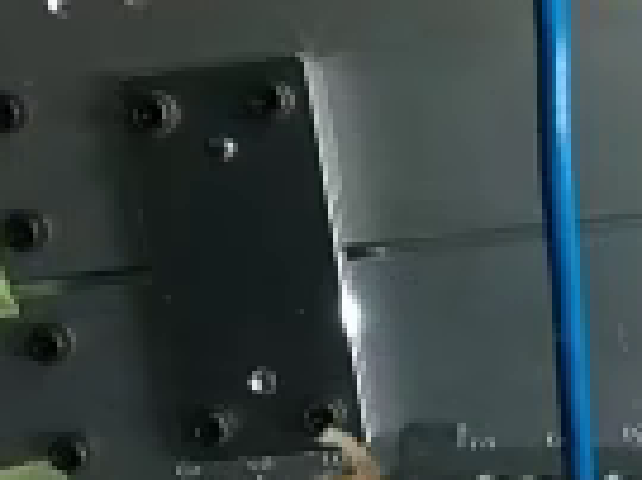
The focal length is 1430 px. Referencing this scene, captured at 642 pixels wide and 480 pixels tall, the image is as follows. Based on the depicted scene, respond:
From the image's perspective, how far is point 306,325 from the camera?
36.7 cm

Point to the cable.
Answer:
(549, 121)

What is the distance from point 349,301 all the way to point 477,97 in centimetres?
6.1

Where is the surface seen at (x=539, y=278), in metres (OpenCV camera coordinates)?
(0.053, 0.009, 0.350)

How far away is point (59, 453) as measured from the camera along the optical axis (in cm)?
39.8

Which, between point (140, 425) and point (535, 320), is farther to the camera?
point (140, 425)

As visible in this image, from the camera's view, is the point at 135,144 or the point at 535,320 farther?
the point at 135,144

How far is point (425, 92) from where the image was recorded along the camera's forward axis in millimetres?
353

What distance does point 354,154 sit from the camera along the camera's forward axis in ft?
1.186

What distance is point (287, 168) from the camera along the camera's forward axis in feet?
1.188

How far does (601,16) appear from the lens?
0.336 m

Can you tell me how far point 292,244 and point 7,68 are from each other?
86 millimetres

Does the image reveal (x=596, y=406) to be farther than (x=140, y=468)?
No

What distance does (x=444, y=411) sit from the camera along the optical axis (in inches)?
14.29

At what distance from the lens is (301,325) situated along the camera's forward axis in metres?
0.368

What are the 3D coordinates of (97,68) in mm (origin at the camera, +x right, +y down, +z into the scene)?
(-54, -42, 380)

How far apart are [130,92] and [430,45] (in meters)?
0.077
